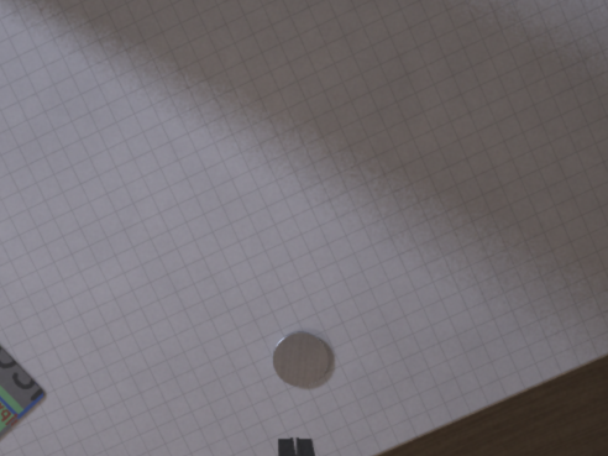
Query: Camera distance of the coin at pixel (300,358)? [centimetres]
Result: 25.6 centimetres
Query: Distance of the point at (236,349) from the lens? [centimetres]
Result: 25.5 centimetres
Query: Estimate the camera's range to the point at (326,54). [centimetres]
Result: 24.2 centimetres
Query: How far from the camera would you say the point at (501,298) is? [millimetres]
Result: 261 millimetres
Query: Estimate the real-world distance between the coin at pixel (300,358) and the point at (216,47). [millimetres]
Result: 137 millimetres
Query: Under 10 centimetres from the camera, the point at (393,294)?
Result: no
